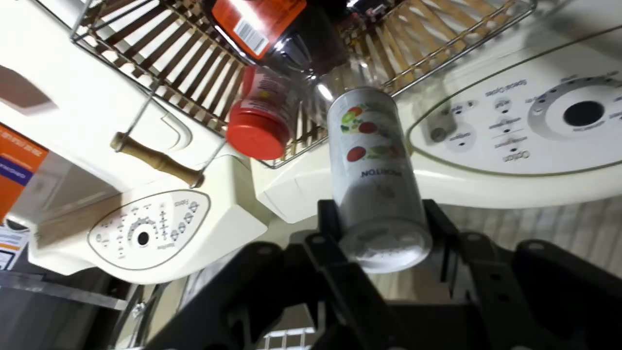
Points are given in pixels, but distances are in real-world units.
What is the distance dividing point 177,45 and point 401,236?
369mm

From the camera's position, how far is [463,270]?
10.8cm

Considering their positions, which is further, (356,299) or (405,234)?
(405,234)

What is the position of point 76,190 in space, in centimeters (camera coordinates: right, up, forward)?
(-50.3, -2.9, 75.8)

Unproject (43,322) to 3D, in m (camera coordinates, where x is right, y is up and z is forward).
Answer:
(-0.768, -0.414, 1.018)

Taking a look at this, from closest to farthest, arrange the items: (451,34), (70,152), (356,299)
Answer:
(356,299), (451,34), (70,152)

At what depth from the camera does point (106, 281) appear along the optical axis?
3.703 ft

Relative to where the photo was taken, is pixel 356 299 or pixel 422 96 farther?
pixel 422 96

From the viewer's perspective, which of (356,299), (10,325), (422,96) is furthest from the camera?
(10,325)

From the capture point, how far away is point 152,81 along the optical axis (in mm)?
382

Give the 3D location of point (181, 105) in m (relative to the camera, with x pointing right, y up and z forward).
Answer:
(-0.148, 0.080, 0.400)

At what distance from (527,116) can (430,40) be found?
0.177m

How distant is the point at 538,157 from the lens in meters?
0.455

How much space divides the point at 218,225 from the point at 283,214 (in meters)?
0.110

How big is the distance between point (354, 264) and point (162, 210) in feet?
2.106

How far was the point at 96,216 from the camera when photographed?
2.538 feet

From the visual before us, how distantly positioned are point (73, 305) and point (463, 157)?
1.175 m

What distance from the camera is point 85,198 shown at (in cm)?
78.1

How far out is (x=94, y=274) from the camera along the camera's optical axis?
1103 millimetres

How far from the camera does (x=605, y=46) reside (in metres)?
0.390

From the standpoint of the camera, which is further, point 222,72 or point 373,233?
point 222,72

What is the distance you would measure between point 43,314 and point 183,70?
1.017 metres

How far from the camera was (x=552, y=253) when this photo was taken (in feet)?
0.376
